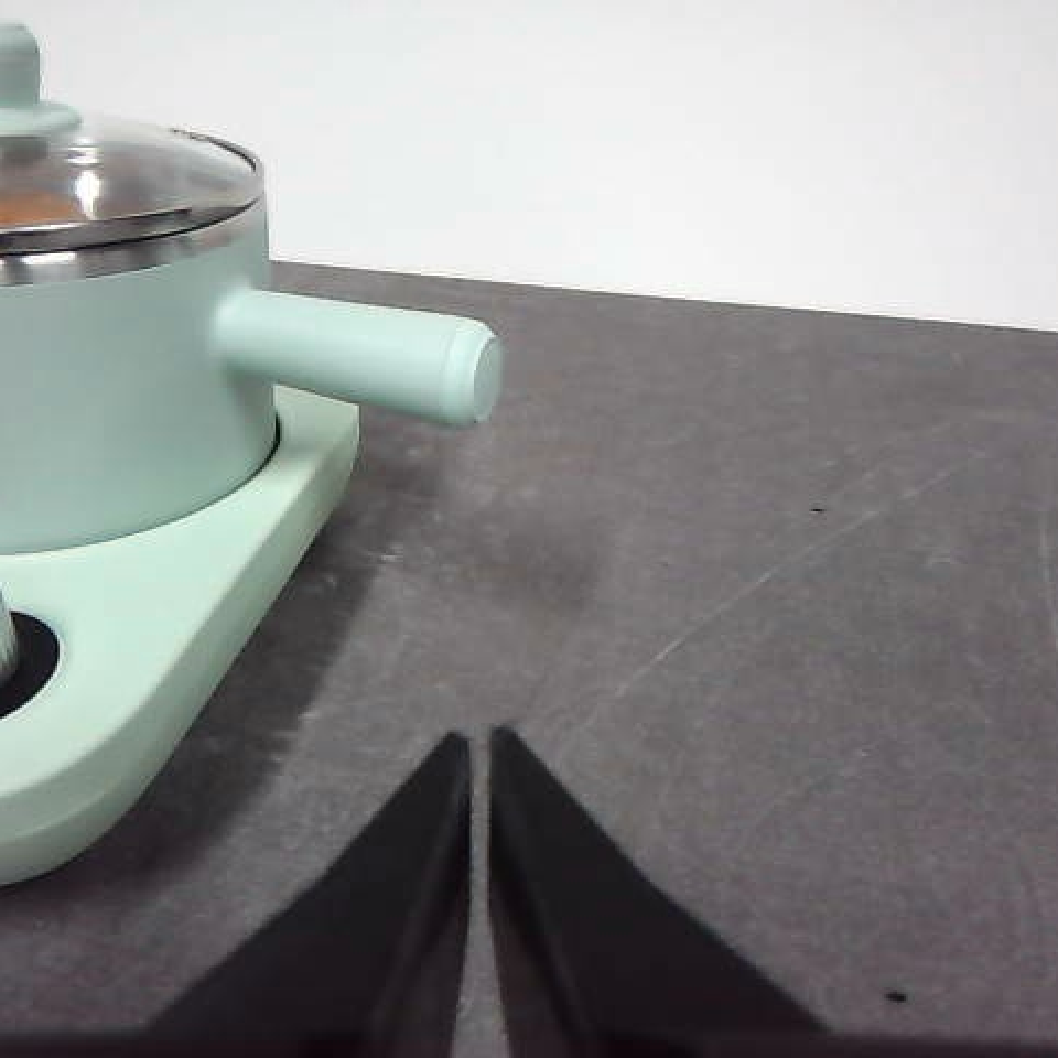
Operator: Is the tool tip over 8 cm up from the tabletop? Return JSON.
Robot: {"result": true}
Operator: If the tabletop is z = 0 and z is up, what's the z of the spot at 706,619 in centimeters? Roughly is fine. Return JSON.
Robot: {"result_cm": 0}
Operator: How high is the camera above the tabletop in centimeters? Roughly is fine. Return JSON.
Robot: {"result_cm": 22}
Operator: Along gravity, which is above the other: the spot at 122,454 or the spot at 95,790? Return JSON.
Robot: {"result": "spot at 122,454"}
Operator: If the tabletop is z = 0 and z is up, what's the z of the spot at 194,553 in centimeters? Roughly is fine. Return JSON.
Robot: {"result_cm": 6}
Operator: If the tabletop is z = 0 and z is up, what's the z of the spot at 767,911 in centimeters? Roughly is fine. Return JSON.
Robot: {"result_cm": 0}
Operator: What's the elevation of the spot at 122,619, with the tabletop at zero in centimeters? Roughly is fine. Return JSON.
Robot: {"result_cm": 6}
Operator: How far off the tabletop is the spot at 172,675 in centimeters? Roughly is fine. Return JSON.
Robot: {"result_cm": 5}
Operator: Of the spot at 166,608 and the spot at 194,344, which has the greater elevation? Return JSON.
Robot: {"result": "spot at 194,344"}
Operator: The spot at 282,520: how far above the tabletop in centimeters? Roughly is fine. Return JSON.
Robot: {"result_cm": 5}
